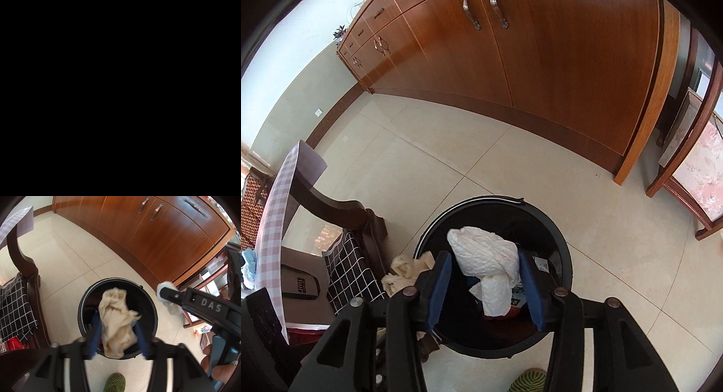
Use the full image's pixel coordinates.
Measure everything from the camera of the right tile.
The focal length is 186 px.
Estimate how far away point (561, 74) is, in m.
0.318
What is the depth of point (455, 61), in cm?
49.1
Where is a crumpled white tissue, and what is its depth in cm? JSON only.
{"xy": [487, 259], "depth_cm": 9.8}
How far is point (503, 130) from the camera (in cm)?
66.3
